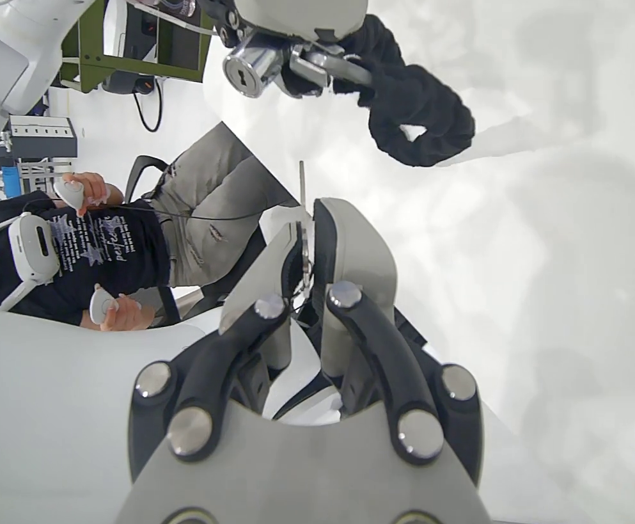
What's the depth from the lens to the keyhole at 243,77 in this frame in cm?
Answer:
11.0 cm.
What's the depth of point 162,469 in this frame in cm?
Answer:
5.7 cm.
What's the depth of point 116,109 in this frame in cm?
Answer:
269.7 cm.
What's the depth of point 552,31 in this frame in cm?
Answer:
21.5 cm.
